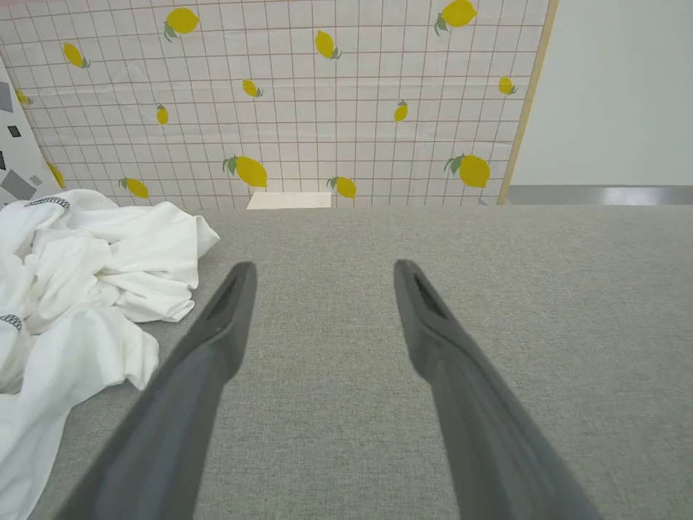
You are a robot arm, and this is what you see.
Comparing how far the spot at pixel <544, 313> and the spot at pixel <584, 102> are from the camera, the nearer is the spot at pixel <544, 313>.
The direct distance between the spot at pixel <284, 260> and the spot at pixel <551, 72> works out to 39.2in.
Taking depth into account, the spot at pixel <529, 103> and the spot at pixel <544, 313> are 28.8in apart.
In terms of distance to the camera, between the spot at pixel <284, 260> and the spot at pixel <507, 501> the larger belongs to the spot at pixel <284, 260>.
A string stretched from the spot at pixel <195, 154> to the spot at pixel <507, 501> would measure 39.0in.
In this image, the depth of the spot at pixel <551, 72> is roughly 37.8in.
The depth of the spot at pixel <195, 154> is 35.1in.
